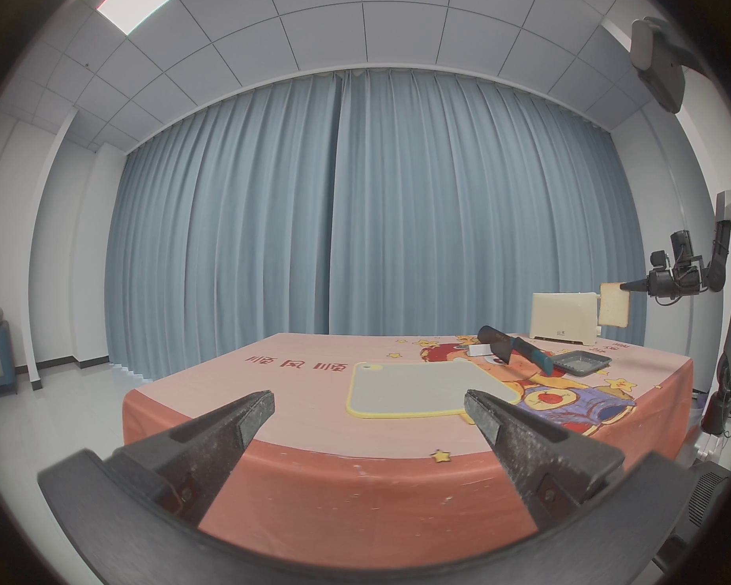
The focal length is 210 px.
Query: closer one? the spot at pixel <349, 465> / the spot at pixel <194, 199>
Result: spot at pixel <349, 465>
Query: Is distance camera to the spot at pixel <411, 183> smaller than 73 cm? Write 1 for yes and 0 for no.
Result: 0
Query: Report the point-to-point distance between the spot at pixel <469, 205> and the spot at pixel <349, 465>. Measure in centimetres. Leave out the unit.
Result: 141.2
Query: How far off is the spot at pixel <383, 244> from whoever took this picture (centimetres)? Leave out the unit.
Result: 123.5
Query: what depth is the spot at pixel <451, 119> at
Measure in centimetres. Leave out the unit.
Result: 116.4
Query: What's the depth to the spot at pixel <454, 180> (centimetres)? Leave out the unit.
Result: 116.9
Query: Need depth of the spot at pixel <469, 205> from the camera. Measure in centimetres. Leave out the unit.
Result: 116.2
